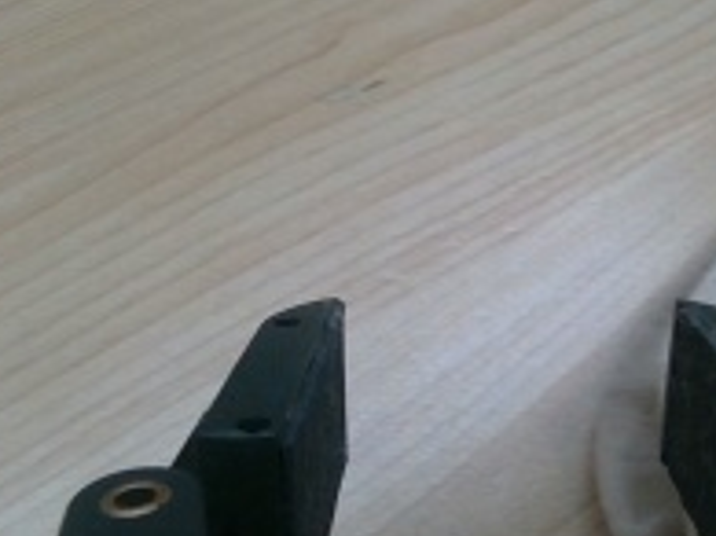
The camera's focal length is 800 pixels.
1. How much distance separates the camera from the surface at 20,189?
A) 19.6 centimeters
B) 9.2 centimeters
A
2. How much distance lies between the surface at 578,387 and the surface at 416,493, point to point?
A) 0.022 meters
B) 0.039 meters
B
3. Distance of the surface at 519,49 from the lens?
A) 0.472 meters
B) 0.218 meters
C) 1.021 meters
B
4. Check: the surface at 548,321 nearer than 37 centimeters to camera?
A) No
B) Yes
B
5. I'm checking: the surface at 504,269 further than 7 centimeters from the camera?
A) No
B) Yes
B
